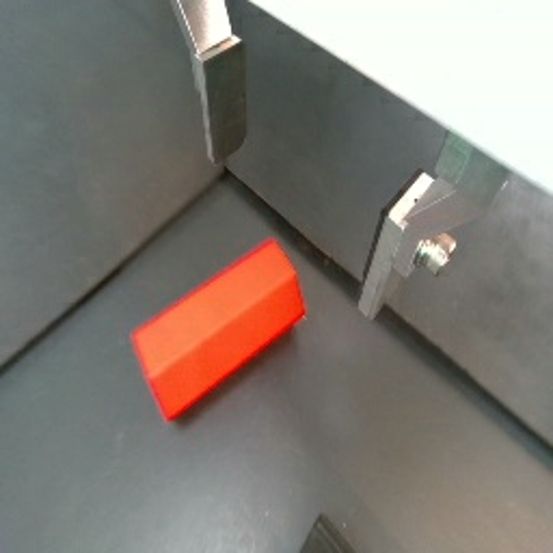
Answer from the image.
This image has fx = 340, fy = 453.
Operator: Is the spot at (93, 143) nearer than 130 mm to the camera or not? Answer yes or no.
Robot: no
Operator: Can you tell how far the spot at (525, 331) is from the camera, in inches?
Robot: 8.0 in, roughly.
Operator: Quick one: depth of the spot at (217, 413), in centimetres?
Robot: Roughly 22.1 cm.
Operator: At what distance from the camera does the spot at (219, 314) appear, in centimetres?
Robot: About 20.3 cm.
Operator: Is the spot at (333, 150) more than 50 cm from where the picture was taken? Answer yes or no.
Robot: no
